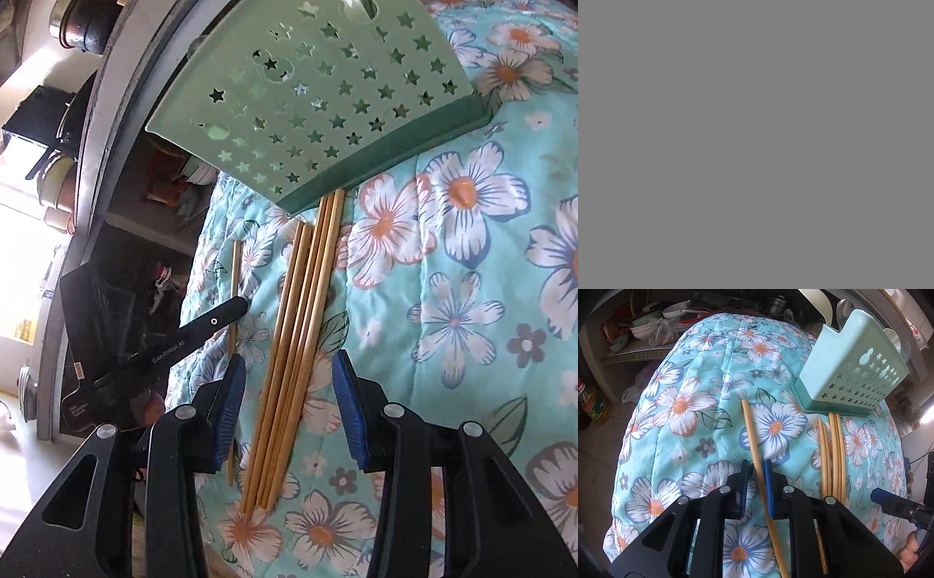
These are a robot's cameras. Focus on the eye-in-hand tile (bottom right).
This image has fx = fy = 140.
Depth-wise, which is further back, the floral quilt at [685, 444] or the single wooden chopstick at [750, 427]?
the single wooden chopstick
Estimate, in the real 3D scene, the distance from the floral quilt at [685, 444] to the spot at [660, 486]. No need to be exact. Write numbers in words.
four centimetres
camera to the spot at [742, 371] distance pls
No need to be exact. Write numbers in words.
sixteen centimetres
Kindly provide the distance between the mint-green utensil holder at [852, 377] and the single wooden chopstick at [750, 427]. No need to be exact. Write numbers in words.
thirteen centimetres
Is the camera closer to the spot at [792, 480] than to the spot at [784, 479]?
no
What's the spatial distance between the spot at [829, 352] and the spot at [792, 480]? No need to be exact. Write numbers in words.
fourteen centimetres
